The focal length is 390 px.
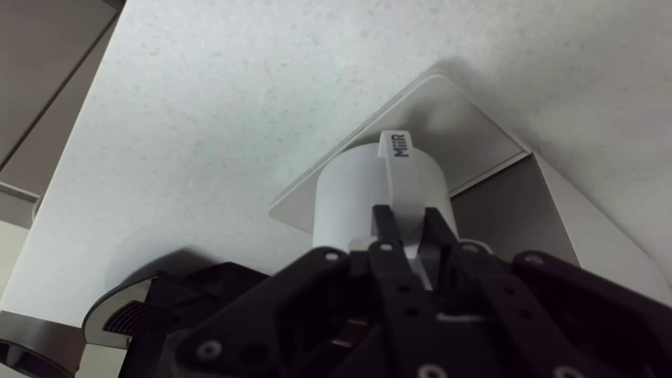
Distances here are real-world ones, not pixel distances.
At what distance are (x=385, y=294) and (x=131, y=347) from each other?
55.2 centimetres

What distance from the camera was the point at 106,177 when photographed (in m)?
0.33

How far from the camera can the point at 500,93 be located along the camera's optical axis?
0.25 metres

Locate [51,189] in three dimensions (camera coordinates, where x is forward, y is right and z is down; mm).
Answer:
(340, -252, -1)

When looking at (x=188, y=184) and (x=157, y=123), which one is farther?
(x=188, y=184)

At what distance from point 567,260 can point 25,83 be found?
0.95 meters

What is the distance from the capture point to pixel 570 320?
0.11m

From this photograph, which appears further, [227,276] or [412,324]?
[227,276]

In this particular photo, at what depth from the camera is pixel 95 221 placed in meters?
0.38

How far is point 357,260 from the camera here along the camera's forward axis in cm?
12.9

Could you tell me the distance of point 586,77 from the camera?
23.7 cm

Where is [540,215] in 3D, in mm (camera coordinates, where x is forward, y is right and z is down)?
(239, 125, 15)

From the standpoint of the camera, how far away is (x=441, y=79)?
215mm

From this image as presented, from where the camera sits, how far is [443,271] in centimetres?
13.7

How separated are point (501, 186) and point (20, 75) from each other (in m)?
0.92

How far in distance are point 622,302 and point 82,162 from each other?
1.163 ft

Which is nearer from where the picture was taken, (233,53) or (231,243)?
(233,53)

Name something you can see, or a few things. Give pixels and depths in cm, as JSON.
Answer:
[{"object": "rounded ledge", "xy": [105, 306], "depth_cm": 44.5}]
